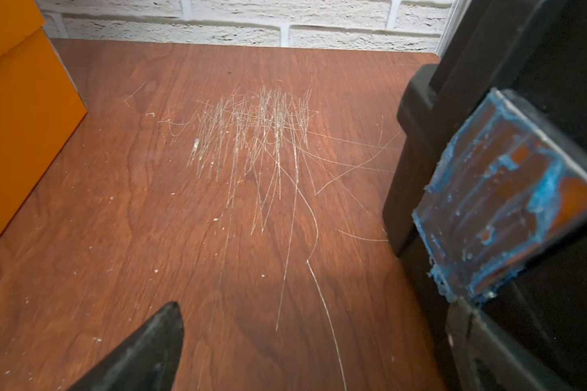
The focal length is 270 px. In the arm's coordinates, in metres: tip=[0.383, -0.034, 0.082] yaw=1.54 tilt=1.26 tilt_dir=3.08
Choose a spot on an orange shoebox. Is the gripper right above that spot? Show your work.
Orange shoebox: pixel (14, 105)
Where the gripper would land: (308, 364)
Offset right in the picture: about -0.207 m
Offset up in the picture: about 0.120 m
Picture right, in the arm's axes = (cos(yaw), sin(yaw)) = (cos(1.54), sin(1.54)) = (0.031, 1.000)
Picture up, in the arm's axes = (-sin(yaw), cos(yaw)) = (-1.000, 0.031)
Move = offset right * picture right + offset up * picture up = -0.207 * (0.031, 1.000) + 0.120 * (-1.000, 0.031) = (-0.126, -0.203) m
Goal = tip + move = (0.383, -0.034) + (-0.126, -0.203) = (0.257, -0.237) m
Distance to move = sqrt((-0.126)^2 + (-0.203)^2) = 0.239 m
Lined up (within 0.02 m)? 0.239 >= 0.02, so no
